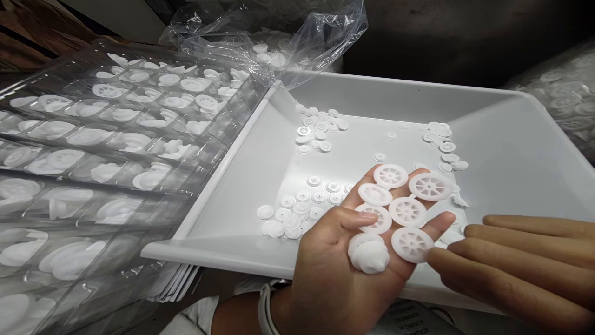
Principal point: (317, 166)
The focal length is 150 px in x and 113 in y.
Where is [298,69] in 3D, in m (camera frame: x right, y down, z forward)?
(-0.037, -0.255, 0.295)

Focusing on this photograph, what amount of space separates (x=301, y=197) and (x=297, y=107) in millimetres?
266

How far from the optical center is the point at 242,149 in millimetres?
221

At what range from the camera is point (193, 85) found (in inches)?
9.06

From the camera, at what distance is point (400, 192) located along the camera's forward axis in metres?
0.127

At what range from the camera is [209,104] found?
0.220 meters

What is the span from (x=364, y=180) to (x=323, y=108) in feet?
0.981

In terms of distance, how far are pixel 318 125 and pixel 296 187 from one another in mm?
187

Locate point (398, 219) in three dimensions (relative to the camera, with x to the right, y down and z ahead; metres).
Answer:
(0.061, 0.052, 0.110)

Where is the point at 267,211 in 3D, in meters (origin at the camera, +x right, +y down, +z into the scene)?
(-0.076, 0.093, 0.232)

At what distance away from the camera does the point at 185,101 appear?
221mm

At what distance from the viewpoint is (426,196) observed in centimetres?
11.3

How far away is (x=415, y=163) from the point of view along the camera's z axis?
301mm

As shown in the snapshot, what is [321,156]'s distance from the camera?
30.4 cm

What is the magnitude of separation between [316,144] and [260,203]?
0.181 meters

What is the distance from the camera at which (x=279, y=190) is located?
256mm

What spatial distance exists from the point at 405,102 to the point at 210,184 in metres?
0.402
